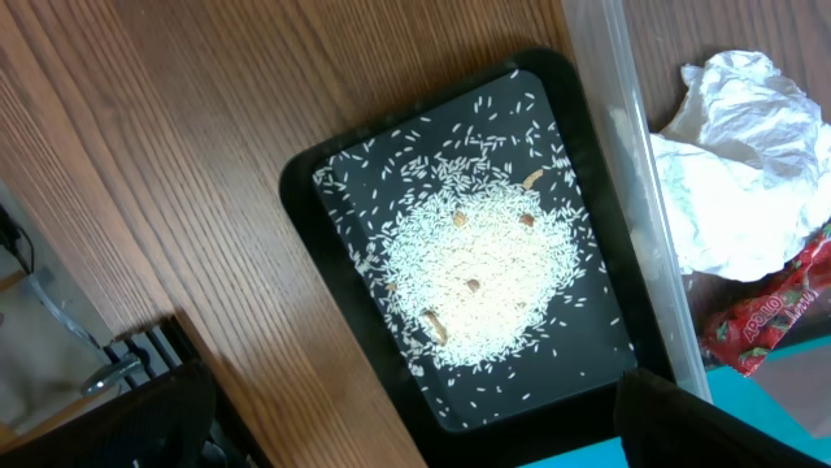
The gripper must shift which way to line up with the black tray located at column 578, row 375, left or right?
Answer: Right
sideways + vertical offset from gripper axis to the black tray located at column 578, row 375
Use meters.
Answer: Right by 0.128 meters, down by 0.174 meters
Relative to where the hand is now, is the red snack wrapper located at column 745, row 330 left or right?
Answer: Right
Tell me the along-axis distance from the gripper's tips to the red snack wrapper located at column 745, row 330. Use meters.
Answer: 0.145 meters
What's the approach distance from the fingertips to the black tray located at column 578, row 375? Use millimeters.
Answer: 180 millimeters
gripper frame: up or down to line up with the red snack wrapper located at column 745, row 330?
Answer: Down
